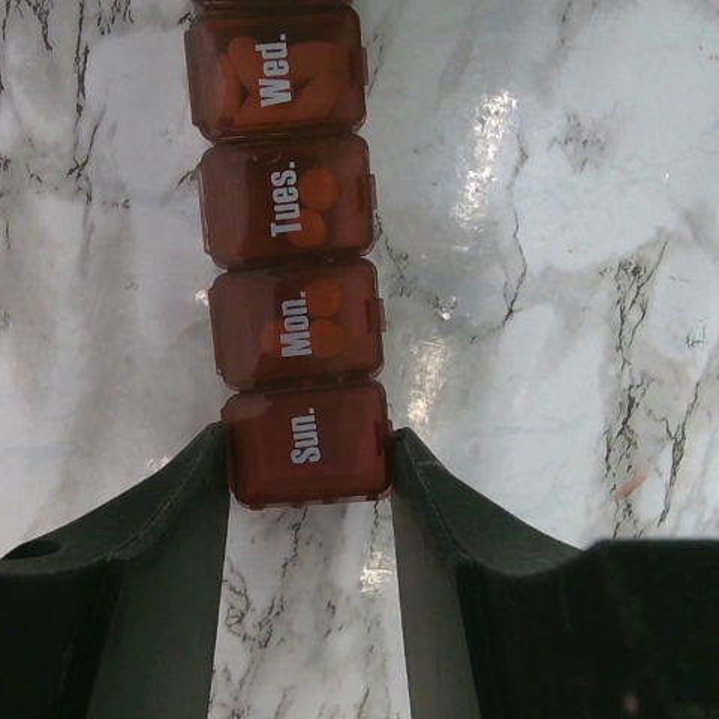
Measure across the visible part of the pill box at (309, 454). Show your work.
True span ≈ 2.8 cm
Endpoints: (303, 390), (314, 502)
Span in pixels = sqrt((314 - 303)^2 + (502 - 390)^2) = 113 px
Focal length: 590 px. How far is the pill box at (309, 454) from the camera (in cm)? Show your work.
Depth = focal length * true span / span in pixels = 590 * 2.8 / 113 = 14.6 cm
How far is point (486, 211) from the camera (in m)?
0.17
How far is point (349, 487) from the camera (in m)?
0.14
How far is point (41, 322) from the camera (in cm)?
15.7
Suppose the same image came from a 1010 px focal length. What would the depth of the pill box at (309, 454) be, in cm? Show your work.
Depth = focal length * true span / span in pixels = 1010 * 2.8 / 113 = 25.0 cm
